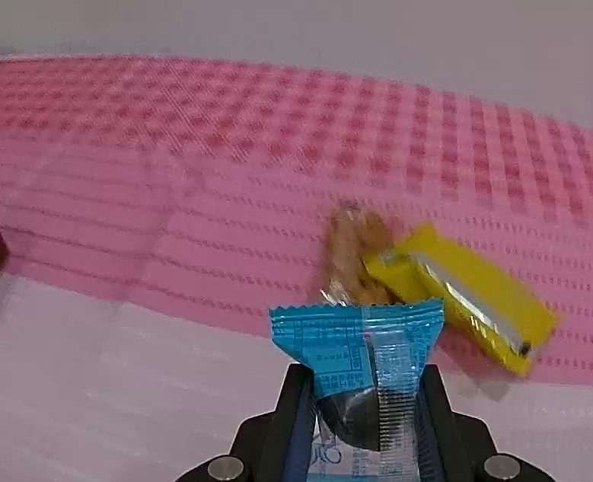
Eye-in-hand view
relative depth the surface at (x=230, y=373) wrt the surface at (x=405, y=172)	-10.8 centimeters.
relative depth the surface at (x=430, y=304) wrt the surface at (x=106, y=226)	-17.7 centimeters.
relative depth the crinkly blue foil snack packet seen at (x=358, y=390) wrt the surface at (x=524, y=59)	-26.8 centimeters.
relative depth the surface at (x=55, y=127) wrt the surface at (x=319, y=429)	27.2 centimeters.
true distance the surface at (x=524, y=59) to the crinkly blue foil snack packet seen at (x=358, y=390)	38.8 centimeters.
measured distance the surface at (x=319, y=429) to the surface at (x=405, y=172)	25.2 centimeters.
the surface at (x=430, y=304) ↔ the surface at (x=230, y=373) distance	13.5 centimeters.
